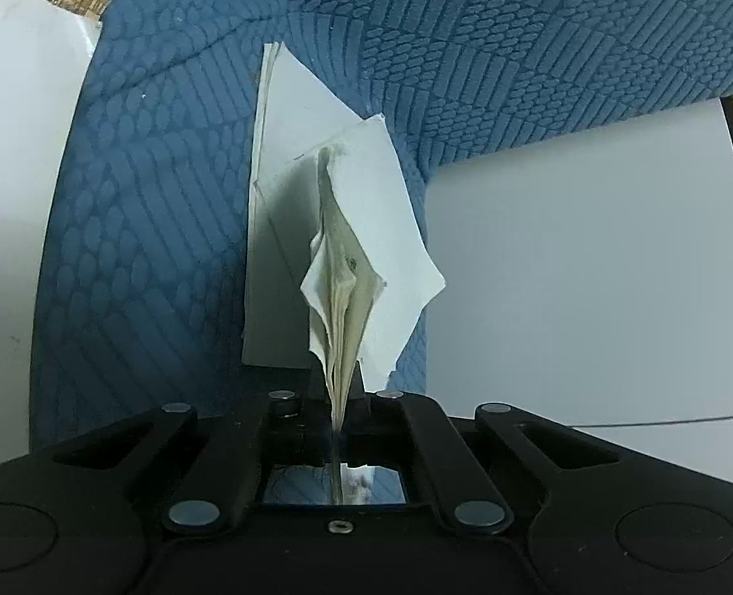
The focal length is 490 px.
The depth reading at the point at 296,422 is 10.7 centimetres.
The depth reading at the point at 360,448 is 11.1 centimetres.
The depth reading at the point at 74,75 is 11.6 centimetres.
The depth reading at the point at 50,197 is 11.2 centimetres.
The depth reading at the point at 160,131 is 20.5 centimetres.
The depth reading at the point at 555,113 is 39.9 centimetres.
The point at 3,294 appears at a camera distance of 9.8 centimetres.
